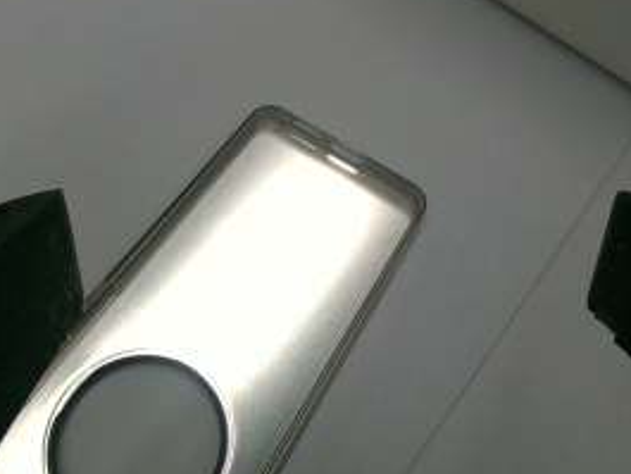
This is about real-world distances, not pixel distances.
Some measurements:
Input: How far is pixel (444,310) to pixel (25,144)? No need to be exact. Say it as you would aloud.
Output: seventeen centimetres
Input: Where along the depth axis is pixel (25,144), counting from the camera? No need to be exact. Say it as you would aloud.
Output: twenty centimetres
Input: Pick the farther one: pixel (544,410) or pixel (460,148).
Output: pixel (460,148)
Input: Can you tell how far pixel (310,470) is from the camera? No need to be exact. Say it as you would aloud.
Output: sixteen centimetres
